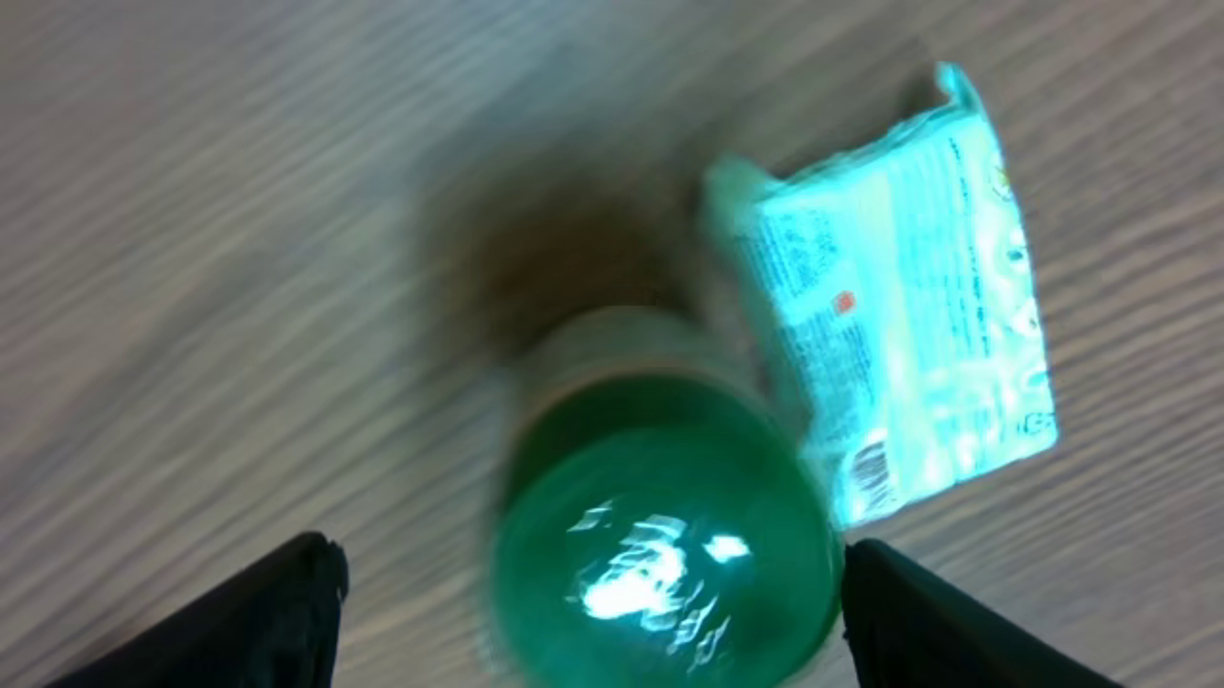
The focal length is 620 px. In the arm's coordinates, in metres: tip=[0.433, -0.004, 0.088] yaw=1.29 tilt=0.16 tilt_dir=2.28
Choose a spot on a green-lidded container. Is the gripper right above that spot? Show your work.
Green-lidded container: at (664, 585)
Where the gripper would land: (604, 566)
Gap right in the picture: about 0.009 m
Gap up in the picture: about -0.004 m
Picture right, in the arm's axes = (cos(yaw), sin(yaw)) = (cos(1.29), sin(1.29)) = (0.277, 0.961)
Picture up, in the arm's axes = (-sin(yaw), cos(yaw)) = (-0.961, 0.277)
Move = gap right * picture right + gap up * picture up = 0.009 * (0.277, 0.961) + (-0.004) * (-0.961, 0.277) = (0.006, 0.008) m
New position = tip + move = (0.433, -0.004) + (0.006, 0.008) = (0.439, 0.004) m
Distance to move = sqrt(0.006^2 + 0.008^2) = 0.010 m
Lined up (within 0.02 m)? 0.010 < 0.02, so yes
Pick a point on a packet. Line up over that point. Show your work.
Packet: at (873, 245)
Where the gripper would land: (604, 566)
Gap right in the picture: about 0.071 m
Gap up in the picture: about 0.040 m
Picture right, in the arm's axes = (cos(yaw), sin(yaw)) = (cos(1.29), sin(1.29)) = (0.277, 0.961)
Picture up, in the arm's axes = (-sin(yaw), cos(yaw)) = (-0.961, 0.277)
Move = gap right * picture right + gap up * picture up = 0.071 * (0.277, 0.961) + 0.040 * (-0.961, 0.277) = (-0.019, 0.079) m
New position = tip + move = (0.433, -0.004) + (-0.019, 0.079) = (0.414, 0.075) m
Distance to move = sqrt((-0.019)^2 + 0.079^2) = 0.081 m
Lined up before the move (within 0.02 m)? 0.081 >= 0.02, so no
